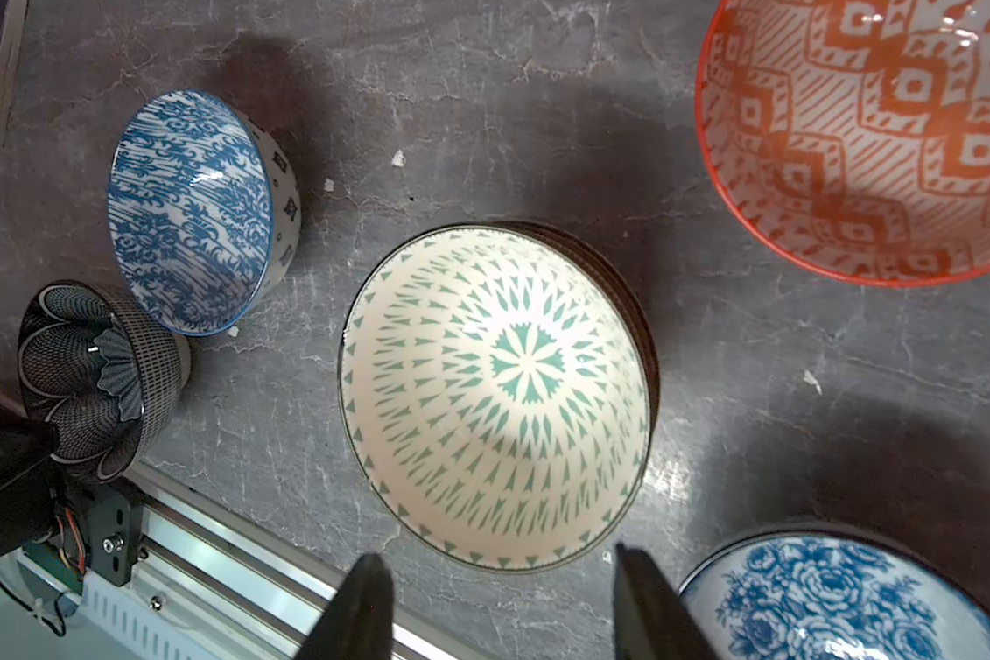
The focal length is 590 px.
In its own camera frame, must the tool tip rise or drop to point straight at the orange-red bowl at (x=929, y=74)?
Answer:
In the camera picture, the vertical way to aim at the orange-red bowl at (x=929, y=74) is up.
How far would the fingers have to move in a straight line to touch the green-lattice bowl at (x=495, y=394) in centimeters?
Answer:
The Euclidean distance from the gripper fingertips to the green-lattice bowl at (x=495, y=394) is 16.1 centimeters.
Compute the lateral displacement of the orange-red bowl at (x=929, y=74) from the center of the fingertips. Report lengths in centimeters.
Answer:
Compared with the fingertips, the orange-red bowl at (x=929, y=74) sits off to the side by 15.7 centimeters to the right.
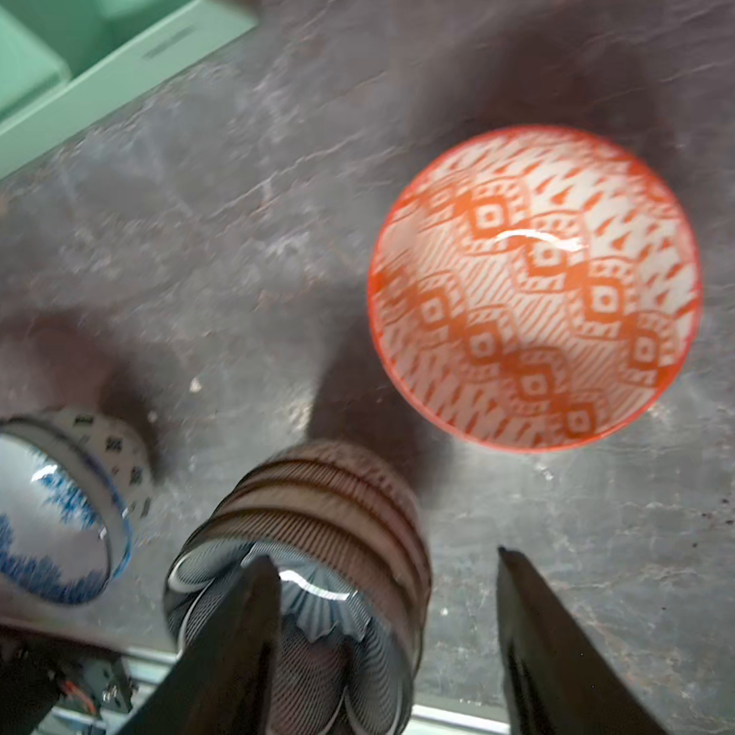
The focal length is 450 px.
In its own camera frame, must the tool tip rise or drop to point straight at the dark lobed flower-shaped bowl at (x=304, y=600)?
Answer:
In the camera picture, the vertical way to aim at the dark lobed flower-shaped bowl at (x=304, y=600) is down.
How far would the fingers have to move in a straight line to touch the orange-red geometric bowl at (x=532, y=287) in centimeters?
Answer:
The Euclidean distance from the gripper fingertips to the orange-red geometric bowl at (x=532, y=287) is 15.2 centimeters.
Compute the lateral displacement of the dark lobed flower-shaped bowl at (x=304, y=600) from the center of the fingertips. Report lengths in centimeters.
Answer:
Compared with the fingertips, the dark lobed flower-shaped bowl at (x=304, y=600) sits off to the side by 4.2 centimeters to the left.
